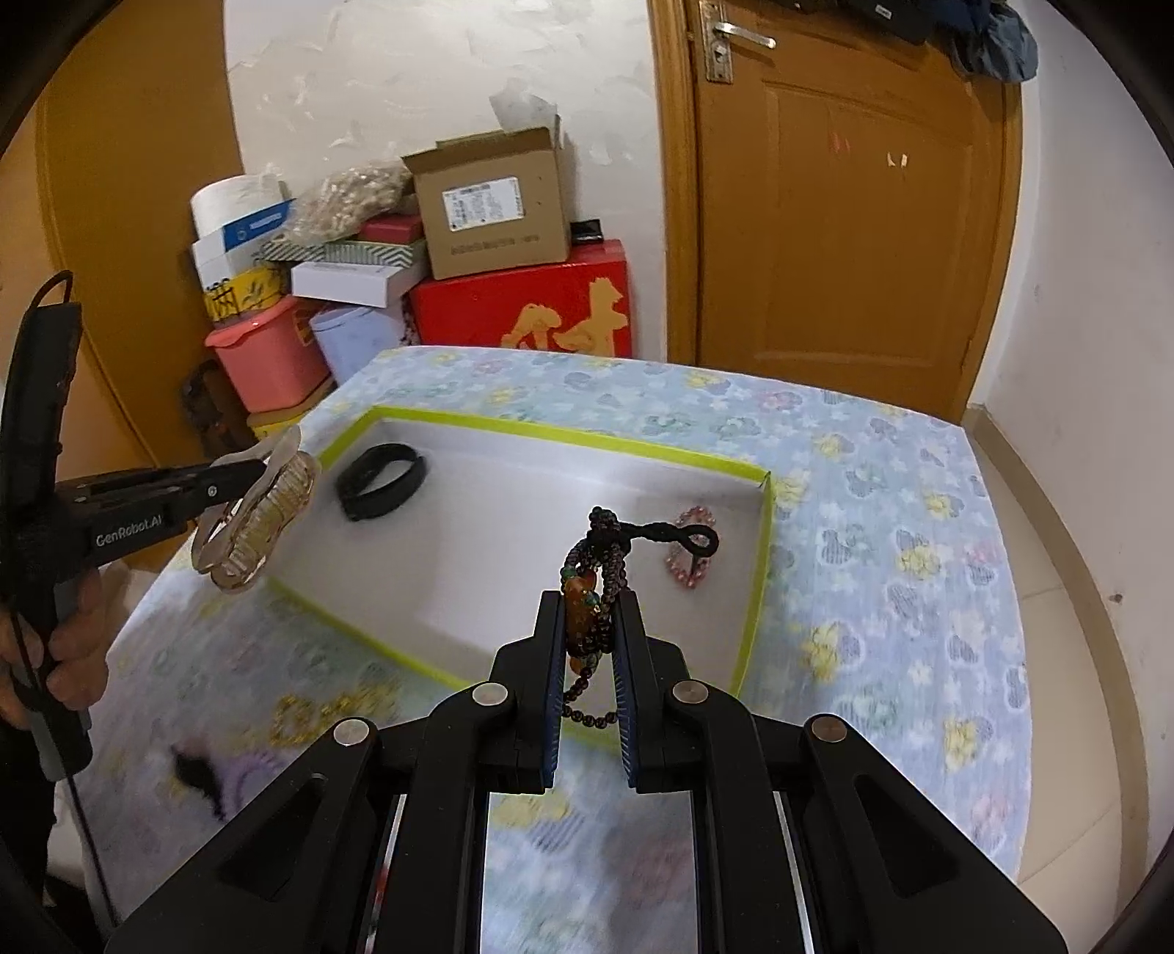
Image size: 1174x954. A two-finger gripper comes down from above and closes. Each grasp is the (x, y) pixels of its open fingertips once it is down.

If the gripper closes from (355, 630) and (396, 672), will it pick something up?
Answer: No

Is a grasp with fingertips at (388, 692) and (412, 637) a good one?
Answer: Yes

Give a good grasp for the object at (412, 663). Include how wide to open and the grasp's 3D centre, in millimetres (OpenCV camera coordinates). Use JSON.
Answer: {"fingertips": [[384, 685], [411, 643]], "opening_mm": 26, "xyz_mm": [-88, 81, 189]}

